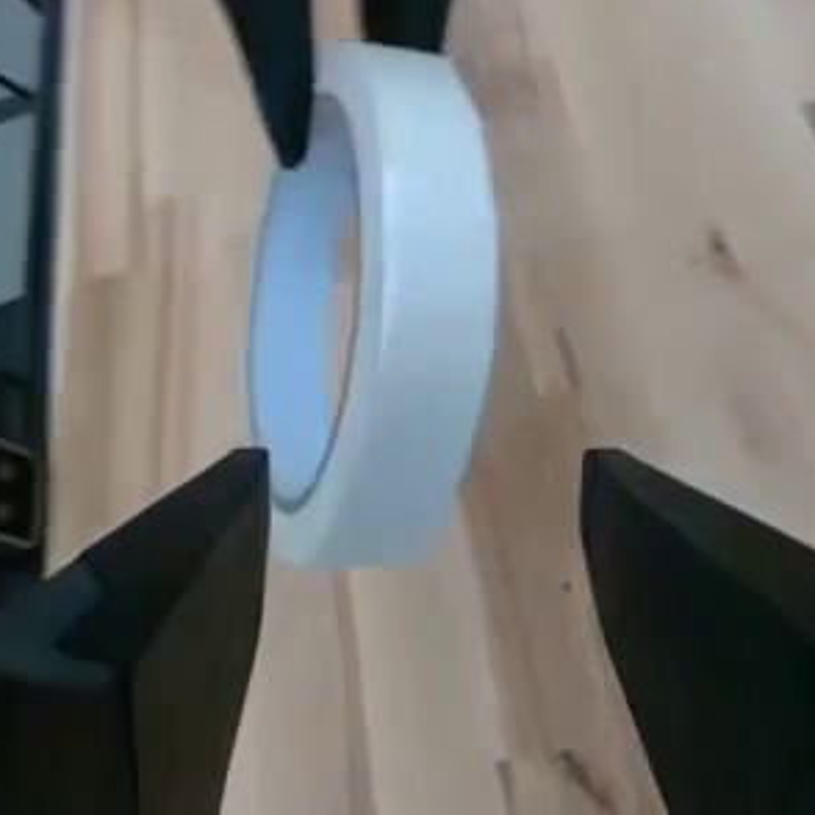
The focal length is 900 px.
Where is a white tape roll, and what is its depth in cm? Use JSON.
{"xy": [367, 467], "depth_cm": 14.3}
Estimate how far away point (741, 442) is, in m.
0.33
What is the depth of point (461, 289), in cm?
13.6
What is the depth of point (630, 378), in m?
0.35
